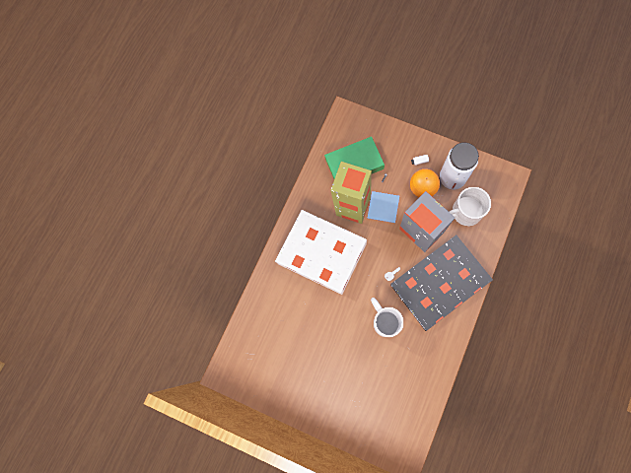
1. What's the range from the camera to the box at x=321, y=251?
The camera is 113.6 cm from the box at x=321, y=251.
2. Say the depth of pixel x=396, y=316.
It's about 111.8 cm away.
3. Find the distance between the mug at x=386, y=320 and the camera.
Close to 113.1 cm.
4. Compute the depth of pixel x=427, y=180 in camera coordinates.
113.1 cm.
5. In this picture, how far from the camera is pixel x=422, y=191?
113.9 cm.
